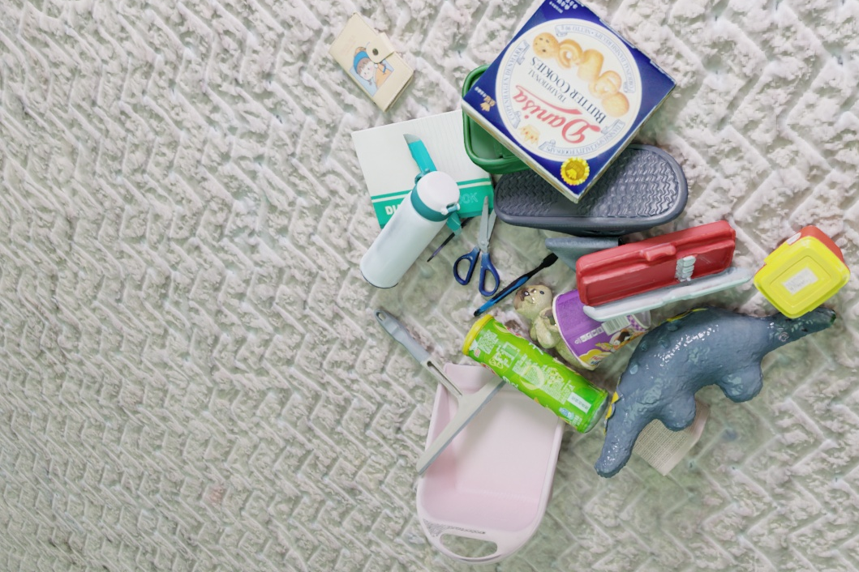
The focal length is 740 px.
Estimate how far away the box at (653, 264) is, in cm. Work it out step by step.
Endpoints: (577, 289), (735, 249)
True size ≈ 19.7 cm
Size in the image = √((735 - 577)² + (289 - 249)²) = 163 px
Depth = focal length · true size / size in the image = 740 · 19.7 / 163 = 89.4 cm
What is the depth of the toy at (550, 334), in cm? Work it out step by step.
Endpoints: (528, 285), (574, 367)
True size ≈ 13.5 cm
Size in the image = √((574 - 528)² + (367 - 285)²) = 94 px
Depth = focal length · true size / size in the image = 740 · 13.5 / 94 = 106.3 cm
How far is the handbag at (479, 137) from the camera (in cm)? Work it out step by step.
Endpoints: (469, 72), (506, 174)
True size ≈ 13.6 cm
Size in the image = √((506 - 469)² + (174 - 72)²) = 109 px
Depth = focal length · true size / size in the image = 740 · 13.6 / 109 = 92.3 cm
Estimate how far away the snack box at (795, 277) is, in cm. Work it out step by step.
Endpoints: (769, 302), (837, 245)
True size ≈ 10.3 cm
Size in the image = √((837 - 769)² + (302 - 245)²) = 89 px
Depth = focal length · true size / size in the image = 740 · 10.3 / 89 = 85.6 cm
